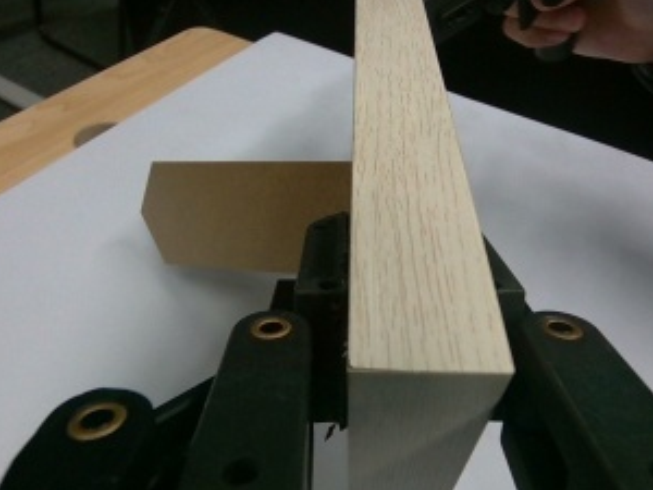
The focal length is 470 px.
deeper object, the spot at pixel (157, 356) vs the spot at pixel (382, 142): The spot at pixel (157, 356).
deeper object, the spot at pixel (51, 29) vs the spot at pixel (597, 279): The spot at pixel (51, 29).
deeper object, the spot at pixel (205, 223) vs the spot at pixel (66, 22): The spot at pixel (66, 22).
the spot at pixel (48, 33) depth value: 1.744 metres.
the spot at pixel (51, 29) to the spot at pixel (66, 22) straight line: 0.075 metres.
